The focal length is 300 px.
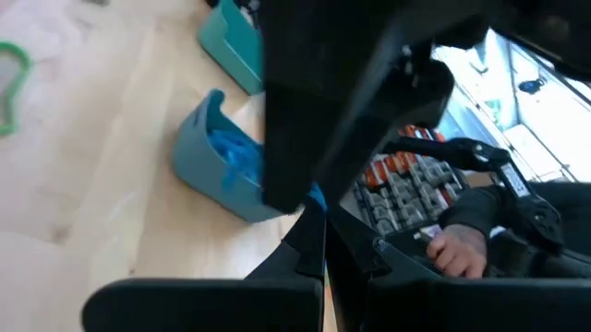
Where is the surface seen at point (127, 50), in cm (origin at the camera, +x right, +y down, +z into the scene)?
(-18.4, -12.8, 32.0)

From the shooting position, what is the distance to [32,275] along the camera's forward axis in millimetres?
166

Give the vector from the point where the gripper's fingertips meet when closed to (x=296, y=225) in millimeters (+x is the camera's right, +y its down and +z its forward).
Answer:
(-10, -3, -24)

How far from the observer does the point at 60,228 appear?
18.8 centimetres

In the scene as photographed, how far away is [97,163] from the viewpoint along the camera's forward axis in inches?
9.04

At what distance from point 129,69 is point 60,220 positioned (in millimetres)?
182

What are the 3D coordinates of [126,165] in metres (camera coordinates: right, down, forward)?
(-0.145, -0.003, 0.251)

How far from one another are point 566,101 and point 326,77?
4.82 m

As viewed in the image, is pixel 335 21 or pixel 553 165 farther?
pixel 553 165

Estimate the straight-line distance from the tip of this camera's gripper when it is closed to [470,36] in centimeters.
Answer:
9.7

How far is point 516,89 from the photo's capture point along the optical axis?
3.82 meters

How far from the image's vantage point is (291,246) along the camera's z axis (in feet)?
0.23

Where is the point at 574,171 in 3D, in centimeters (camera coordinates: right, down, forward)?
(330.3, 2.7, 353.3)

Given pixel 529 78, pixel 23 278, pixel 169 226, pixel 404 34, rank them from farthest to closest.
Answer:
1. pixel 529 78
2. pixel 169 226
3. pixel 23 278
4. pixel 404 34

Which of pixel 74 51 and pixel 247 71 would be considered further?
pixel 247 71

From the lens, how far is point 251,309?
36 millimetres

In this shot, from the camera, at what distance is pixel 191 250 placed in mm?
267

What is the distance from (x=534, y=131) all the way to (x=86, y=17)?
4.81m

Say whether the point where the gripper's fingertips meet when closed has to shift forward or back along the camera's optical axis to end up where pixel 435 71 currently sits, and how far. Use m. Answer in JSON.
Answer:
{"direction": "forward", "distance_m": 0.032}

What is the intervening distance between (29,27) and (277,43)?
270 mm

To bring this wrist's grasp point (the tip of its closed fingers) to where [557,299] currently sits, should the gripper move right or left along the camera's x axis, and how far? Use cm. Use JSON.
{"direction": "right", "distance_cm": 2.0}

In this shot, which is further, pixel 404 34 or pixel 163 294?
pixel 404 34

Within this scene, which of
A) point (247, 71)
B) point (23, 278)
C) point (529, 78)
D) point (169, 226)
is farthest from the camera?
point (529, 78)

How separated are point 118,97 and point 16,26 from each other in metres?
0.08

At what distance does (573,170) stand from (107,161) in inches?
188.28

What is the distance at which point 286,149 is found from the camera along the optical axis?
0.09m

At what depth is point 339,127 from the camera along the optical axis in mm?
79
